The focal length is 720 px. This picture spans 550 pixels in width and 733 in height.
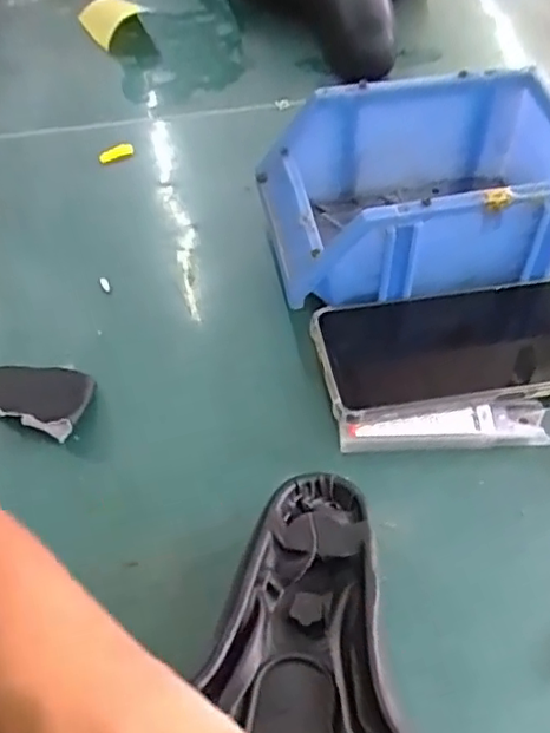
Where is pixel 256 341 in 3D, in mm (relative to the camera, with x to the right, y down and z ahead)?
(-11, -14, 456)

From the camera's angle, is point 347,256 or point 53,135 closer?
point 347,256

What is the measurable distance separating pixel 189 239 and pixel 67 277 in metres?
0.082

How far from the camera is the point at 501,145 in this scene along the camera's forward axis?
49.3cm

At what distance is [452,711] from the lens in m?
0.286

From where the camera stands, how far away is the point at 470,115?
1.545 feet

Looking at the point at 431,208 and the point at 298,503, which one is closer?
the point at 298,503

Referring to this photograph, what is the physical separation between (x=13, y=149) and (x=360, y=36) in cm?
27.4

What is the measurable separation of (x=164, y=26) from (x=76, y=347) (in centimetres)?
39.1

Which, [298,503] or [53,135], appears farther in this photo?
[53,135]

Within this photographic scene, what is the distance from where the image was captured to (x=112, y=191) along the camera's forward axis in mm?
530

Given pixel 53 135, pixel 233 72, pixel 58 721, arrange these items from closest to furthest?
pixel 58 721, pixel 53 135, pixel 233 72

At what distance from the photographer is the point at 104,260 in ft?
1.536

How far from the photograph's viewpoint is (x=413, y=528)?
34.2cm

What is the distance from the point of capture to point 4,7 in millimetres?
720

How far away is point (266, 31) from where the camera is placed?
652mm

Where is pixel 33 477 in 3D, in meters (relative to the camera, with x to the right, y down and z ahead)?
(-0.125, 0.059, 0.374)

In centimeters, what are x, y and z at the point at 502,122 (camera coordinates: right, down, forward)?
(14.7, -15.6, 47.8)

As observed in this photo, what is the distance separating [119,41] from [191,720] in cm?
63.6

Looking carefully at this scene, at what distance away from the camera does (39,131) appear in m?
0.559

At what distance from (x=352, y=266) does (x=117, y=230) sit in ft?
0.575

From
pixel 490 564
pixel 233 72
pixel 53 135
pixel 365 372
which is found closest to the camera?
pixel 490 564

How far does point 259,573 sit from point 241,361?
182 mm
